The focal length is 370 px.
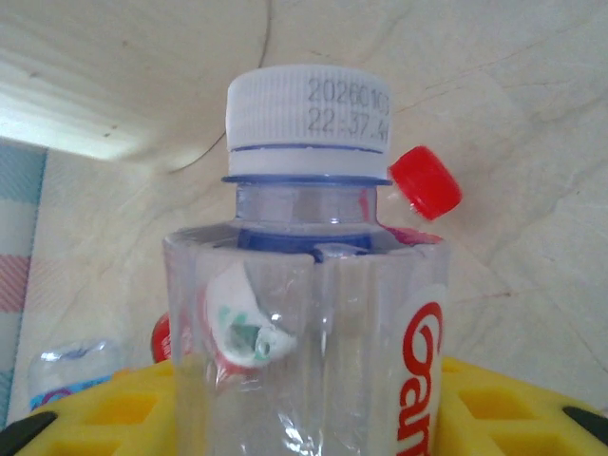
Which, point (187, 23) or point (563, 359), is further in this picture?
point (187, 23)

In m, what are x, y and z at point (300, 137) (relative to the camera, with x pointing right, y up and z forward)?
(0.000, 0.017, 0.070)

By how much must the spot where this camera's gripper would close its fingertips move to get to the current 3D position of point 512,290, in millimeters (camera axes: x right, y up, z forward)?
(96, 7, 77)

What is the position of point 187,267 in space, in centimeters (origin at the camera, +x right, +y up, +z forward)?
(-1.9, -0.6, 6.3)

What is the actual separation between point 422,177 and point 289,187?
0.345 feet

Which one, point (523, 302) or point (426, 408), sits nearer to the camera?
point (426, 408)

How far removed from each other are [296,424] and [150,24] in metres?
0.243

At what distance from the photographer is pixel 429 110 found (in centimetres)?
20.8

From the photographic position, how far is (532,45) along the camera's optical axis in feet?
0.592

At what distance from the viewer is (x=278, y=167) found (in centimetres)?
7.2

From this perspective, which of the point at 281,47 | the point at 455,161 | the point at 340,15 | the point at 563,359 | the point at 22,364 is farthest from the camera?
the point at 22,364

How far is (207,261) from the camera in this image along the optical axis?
2.39 inches

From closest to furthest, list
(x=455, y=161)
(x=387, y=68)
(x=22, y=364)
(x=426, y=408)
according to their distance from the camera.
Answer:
(x=426, y=408) < (x=455, y=161) < (x=387, y=68) < (x=22, y=364)

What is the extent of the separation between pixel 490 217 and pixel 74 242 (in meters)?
0.474

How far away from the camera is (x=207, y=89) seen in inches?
10.83

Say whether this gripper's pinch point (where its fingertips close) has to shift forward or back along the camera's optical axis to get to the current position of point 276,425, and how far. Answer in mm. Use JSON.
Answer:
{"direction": "back", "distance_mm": 34}

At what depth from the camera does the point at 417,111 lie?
8.34 inches

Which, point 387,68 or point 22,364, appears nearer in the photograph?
point 387,68

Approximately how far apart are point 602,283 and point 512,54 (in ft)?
0.381

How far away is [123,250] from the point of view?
388mm

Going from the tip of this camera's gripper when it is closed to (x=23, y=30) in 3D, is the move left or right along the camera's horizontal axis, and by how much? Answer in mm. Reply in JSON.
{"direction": "left", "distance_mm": 142}

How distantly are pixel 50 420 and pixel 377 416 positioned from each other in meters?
0.053

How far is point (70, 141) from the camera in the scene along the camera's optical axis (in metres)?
0.272

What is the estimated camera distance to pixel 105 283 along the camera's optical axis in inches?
15.79

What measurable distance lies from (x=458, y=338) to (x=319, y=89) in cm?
15.5

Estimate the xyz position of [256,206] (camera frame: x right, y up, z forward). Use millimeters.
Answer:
(-9, 5, 77)

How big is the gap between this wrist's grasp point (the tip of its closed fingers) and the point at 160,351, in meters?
0.156
